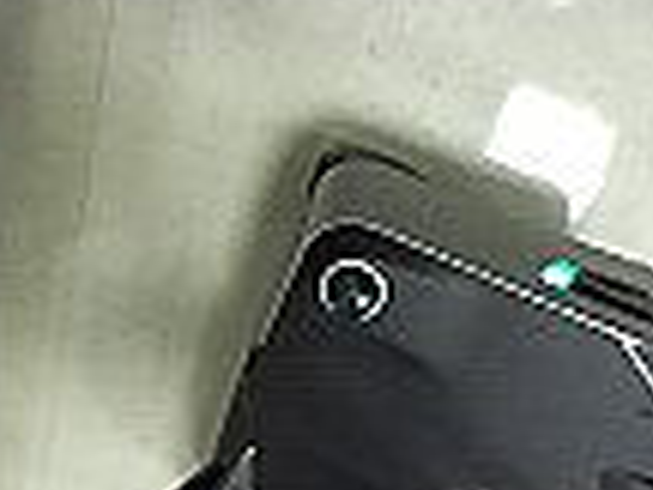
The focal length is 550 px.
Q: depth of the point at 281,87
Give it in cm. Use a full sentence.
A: The point at 281,87 appears at a camera distance of 67.0 centimeters.
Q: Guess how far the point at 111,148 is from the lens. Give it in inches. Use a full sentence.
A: The point at 111,148 has a depth from the camera of 29.4 inches.
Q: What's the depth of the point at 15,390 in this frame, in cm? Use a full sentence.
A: The camera sees the point at 15,390 at a depth of 94.8 centimeters.
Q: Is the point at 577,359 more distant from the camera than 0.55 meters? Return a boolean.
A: False
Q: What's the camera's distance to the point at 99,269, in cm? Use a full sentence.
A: Along the camera's viewing axis, the point at 99,269 is 81.9 centimeters out.
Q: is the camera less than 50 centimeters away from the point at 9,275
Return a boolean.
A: False
